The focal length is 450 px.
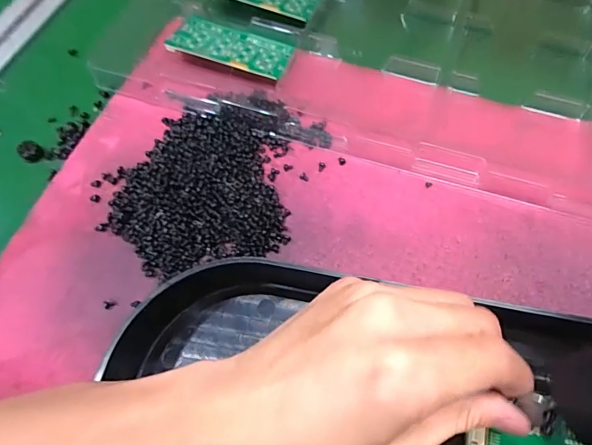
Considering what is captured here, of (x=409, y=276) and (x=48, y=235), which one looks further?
(x=48, y=235)

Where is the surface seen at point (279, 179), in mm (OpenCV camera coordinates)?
(-9, -31, 328)

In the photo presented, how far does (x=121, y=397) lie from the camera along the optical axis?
7.72 inches

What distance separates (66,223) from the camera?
32.7cm

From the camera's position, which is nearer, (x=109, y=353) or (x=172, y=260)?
(x=109, y=353)

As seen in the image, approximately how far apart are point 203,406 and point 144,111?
254 millimetres

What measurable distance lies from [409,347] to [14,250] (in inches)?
11.14

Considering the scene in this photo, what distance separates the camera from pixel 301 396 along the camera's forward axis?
155mm

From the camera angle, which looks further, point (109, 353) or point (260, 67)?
point (260, 67)

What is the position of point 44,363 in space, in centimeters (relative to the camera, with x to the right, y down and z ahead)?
(-14.7, 8.5, 28.9)

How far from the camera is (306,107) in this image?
352 millimetres

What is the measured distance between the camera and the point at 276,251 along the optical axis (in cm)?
30.4

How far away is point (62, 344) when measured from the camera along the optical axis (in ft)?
0.95

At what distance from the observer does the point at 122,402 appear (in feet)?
0.64

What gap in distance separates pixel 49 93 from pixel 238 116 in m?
0.15

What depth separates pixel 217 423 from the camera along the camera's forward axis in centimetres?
16.7

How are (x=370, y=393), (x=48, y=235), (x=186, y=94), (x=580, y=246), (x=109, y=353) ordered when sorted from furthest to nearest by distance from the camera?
(x=186, y=94), (x=48, y=235), (x=580, y=246), (x=109, y=353), (x=370, y=393)

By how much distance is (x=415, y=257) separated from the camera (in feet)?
0.96

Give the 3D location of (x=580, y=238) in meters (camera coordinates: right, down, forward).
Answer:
(0.199, 0.011, 0.285)

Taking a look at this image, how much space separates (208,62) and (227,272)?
0.578 feet

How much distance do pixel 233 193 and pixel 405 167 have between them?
0.12m

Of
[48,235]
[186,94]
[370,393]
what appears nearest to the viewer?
[370,393]

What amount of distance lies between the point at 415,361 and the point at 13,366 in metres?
0.26
